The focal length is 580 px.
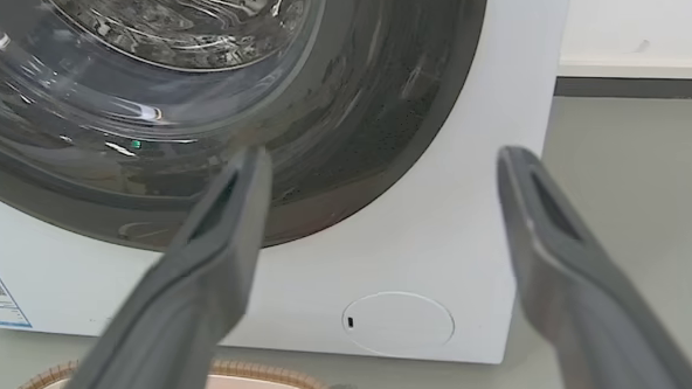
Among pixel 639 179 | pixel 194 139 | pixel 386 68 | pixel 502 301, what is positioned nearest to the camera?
pixel 386 68

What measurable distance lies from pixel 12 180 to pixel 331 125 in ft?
0.924

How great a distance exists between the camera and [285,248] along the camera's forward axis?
0.554m

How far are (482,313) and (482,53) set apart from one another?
301 mm

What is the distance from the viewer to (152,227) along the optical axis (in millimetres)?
493

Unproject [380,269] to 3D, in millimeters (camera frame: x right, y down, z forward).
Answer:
(32, 70, 560)

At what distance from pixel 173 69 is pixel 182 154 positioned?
7.6cm

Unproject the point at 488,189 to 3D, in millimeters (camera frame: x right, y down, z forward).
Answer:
(117, -5, 477)

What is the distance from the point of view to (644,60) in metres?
0.991

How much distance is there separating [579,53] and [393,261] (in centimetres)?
66.2

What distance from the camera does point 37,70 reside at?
462 millimetres

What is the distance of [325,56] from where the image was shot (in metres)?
0.385

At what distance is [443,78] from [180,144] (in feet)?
0.737

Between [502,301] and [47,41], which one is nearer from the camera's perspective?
[47,41]

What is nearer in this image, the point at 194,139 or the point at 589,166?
the point at 194,139

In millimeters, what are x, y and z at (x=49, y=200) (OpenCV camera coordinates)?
(-251, 3, 498)

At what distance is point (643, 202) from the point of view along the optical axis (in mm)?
847

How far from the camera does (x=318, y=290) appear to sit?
0.593m

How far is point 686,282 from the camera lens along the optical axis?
73.1cm

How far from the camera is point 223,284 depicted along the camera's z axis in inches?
3.54

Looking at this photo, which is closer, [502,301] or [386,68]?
[386,68]

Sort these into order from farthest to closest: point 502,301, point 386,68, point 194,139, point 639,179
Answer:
1. point 639,179
2. point 502,301
3. point 194,139
4. point 386,68

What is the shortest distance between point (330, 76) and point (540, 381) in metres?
0.449
